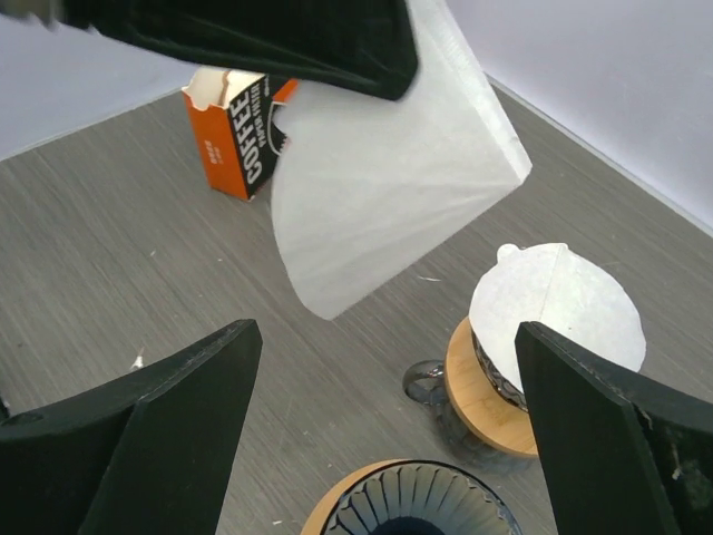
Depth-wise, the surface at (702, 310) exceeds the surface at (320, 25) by thirty-nine centimetres.
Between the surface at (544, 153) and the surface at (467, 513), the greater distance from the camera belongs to the surface at (544, 153).
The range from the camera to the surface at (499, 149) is seventeen centimetres.
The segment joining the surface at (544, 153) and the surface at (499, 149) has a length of fifty-two centimetres.
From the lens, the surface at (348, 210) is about seventeen centimetres away.
